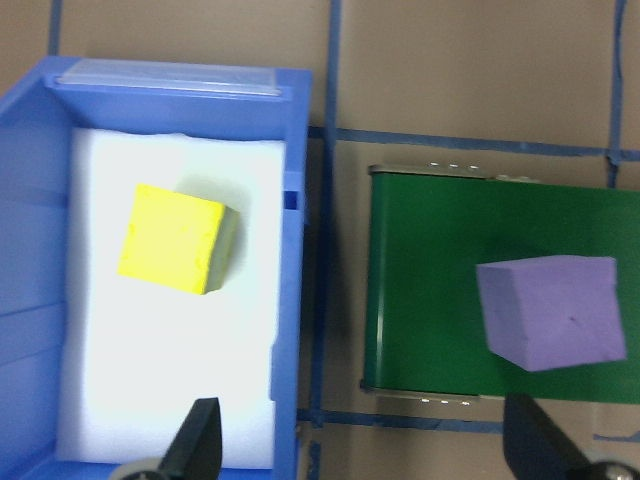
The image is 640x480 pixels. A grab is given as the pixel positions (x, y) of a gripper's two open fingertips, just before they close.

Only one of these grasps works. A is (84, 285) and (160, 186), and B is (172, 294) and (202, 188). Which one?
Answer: B

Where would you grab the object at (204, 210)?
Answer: [[122, 233], [243, 251]]

